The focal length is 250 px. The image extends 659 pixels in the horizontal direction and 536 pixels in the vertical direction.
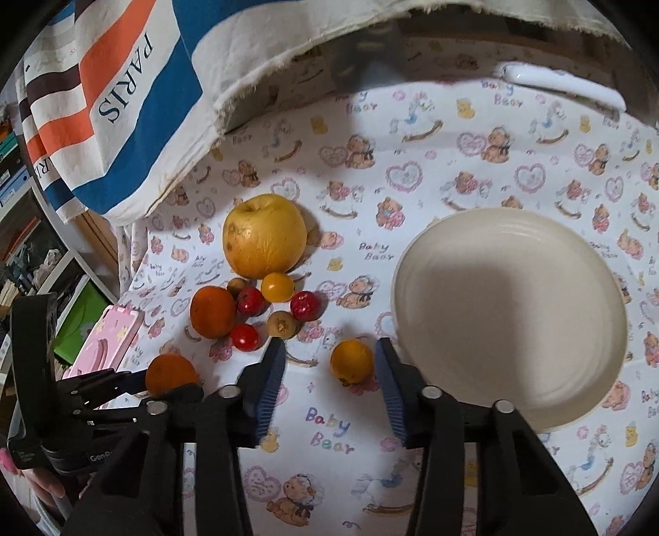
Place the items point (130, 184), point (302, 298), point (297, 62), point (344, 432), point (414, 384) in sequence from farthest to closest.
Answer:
point (297, 62) > point (130, 184) > point (302, 298) > point (344, 432) > point (414, 384)

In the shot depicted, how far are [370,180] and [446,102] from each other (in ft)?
0.361

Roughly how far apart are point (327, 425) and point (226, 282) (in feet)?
0.681

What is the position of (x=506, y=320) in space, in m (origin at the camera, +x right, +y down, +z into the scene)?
(0.125, 0.030, 0.145)

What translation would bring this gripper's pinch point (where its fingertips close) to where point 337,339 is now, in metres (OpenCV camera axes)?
(0.005, 0.010, 0.058)

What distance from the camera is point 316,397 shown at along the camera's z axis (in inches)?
6.22

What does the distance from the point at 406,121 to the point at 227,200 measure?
0.237 meters

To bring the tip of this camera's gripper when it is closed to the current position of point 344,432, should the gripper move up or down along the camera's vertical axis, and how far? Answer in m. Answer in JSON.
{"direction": "down", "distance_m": 0.059}

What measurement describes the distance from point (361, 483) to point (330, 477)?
0.061 ft

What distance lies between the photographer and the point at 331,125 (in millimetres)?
201

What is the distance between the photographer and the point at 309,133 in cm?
21.1

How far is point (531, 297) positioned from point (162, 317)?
40.0 centimetres

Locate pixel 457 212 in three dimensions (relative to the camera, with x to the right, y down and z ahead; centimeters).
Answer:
(12.9, -6.7, 22.6)

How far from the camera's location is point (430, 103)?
161 mm

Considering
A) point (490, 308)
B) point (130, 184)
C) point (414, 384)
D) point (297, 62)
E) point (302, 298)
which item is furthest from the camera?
point (297, 62)

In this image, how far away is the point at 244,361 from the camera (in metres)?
0.196

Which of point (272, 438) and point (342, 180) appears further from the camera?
point (342, 180)

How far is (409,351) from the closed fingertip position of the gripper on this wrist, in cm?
4.5

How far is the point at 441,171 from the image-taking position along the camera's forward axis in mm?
207

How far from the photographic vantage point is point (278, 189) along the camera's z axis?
274 mm

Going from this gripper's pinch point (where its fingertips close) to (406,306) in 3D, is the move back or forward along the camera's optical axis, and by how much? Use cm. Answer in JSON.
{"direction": "forward", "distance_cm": 3.9}

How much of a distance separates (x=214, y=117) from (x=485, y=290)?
22.8 centimetres

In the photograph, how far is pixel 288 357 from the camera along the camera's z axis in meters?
0.188

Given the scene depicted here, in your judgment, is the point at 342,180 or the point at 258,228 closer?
the point at 258,228

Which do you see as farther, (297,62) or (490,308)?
(297,62)

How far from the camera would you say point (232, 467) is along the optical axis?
0.046 m

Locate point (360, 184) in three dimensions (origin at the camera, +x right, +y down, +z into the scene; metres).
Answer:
(0.032, -0.095, 0.244)
